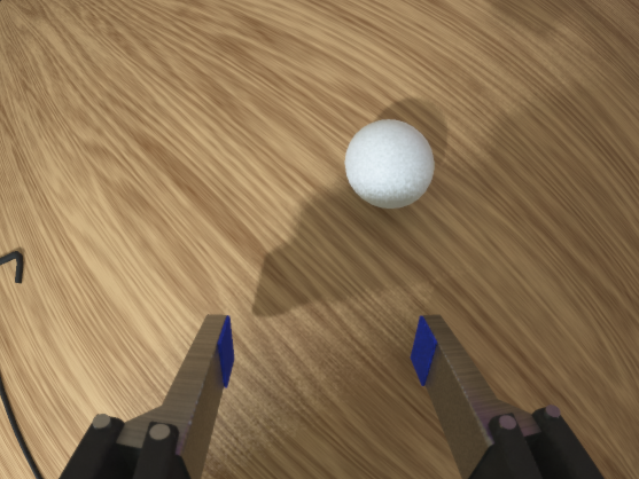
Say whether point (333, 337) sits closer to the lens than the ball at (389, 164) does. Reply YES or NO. NO
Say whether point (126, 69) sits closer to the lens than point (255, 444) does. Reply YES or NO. NO
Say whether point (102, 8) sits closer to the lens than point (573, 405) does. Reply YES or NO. NO
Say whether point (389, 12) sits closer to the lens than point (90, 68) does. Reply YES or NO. YES
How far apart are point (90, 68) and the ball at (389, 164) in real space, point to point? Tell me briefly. roughly 21.7 cm
